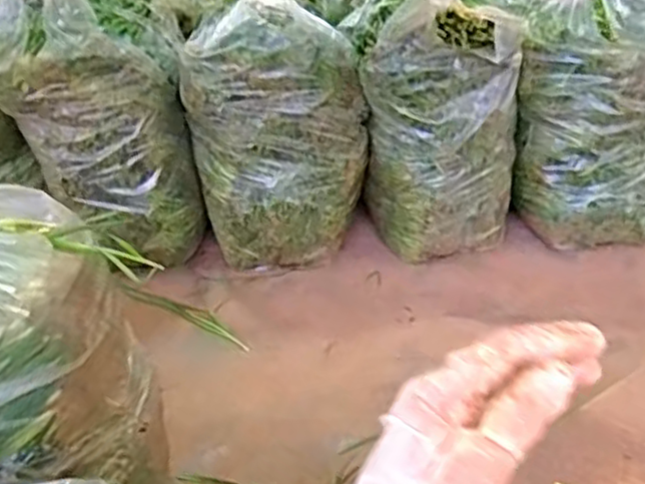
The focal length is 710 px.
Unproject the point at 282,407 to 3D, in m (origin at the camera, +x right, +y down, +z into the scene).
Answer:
(-0.062, 0.263, 1.116)

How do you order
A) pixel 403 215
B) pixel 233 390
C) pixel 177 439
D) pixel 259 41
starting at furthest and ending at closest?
pixel 403 215 > pixel 259 41 > pixel 233 390 > pixel 177 439

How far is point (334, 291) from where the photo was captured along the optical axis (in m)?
1.383

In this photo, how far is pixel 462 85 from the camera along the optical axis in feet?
4.309

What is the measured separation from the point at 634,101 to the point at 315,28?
62.5 centimetres

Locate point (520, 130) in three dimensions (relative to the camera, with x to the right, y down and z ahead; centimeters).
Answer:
(40.8, -22.8, 145.1)

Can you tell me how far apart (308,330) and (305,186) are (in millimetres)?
301

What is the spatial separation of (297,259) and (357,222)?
7.63 inches

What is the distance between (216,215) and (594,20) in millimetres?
803

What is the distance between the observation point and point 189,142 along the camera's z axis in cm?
149.0

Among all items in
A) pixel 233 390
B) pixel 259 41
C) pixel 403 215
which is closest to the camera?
pixel 233 390

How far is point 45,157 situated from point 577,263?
1071mm

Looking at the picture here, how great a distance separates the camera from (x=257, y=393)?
1136 mm

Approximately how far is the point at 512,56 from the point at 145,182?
73.8cm

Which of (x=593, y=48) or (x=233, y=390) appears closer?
(x=233, y=390)

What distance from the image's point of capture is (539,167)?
144.9 centimetres

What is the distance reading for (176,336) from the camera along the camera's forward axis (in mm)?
1309

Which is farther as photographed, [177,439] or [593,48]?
[593,48]

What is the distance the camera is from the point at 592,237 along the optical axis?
145.7 centimetres

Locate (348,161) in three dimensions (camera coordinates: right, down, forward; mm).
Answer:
(52, -158, 1409)

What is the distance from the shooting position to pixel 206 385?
1.157m

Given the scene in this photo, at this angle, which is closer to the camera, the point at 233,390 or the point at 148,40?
the point at 233,390

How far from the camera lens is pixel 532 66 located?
1.361 meters
